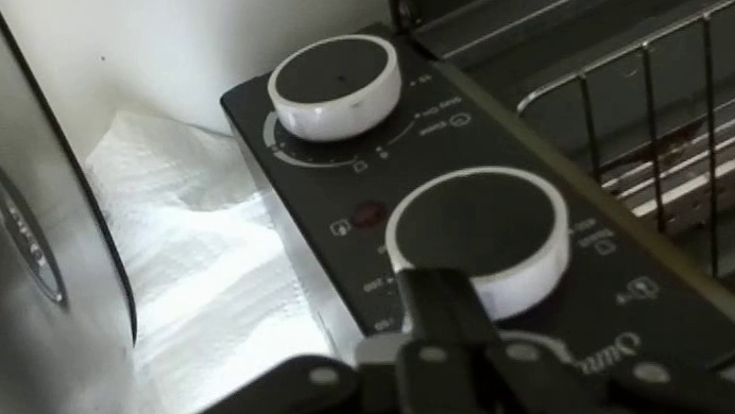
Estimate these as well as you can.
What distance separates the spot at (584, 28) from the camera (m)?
0.305 m
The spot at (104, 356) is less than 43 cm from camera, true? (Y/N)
Y
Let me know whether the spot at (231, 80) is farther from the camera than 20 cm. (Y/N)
Y
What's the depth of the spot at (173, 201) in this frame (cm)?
30.2 cm
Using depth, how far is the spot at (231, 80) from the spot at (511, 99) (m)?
0.110 m
